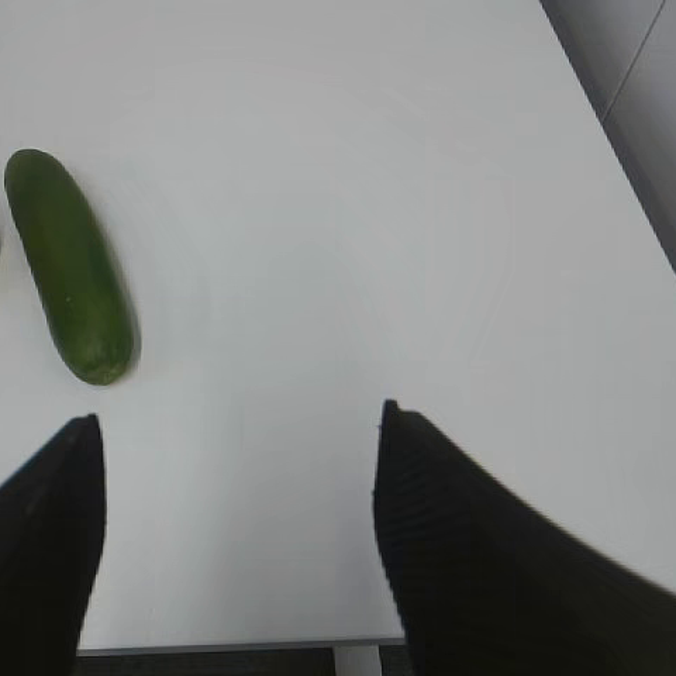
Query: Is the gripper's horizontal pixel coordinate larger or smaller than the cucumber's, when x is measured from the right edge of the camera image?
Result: Smaller.
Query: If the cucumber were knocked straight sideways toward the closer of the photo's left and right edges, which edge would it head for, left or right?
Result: Left.
